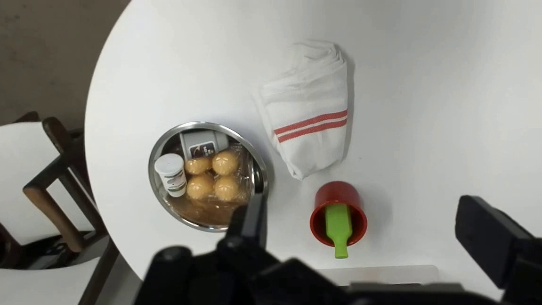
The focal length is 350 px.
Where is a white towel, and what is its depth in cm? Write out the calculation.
Location: (313, 99)
Opposite edges: (287, 49), (332, 164)
Size in the image = √((332 − 287)² + (164 − 49)²) = 123 px
True size ≈ 19.1 cm
Depth = focal length × true size / size in the image = 350 × 19.1 / 123 = 54.3 cm
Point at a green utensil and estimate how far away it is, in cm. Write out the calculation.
Location: (338, 224)
Opposite edges: (337, 204), (340, 258)
Size in the image = √((340 − 337)² + (258 − 204)²) = 54 px
True size ≈ 8.7 cm
Depth = focal length × true size / size in the image = 350 × 8.7 / 54 = 56.4 cm
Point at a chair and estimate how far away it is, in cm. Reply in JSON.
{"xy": [21, 174], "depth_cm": 118.4}
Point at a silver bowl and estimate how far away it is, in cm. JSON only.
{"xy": [200, 126], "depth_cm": 52.2}
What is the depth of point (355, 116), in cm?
54.3
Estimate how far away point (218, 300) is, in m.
0.113
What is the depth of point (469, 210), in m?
0.150
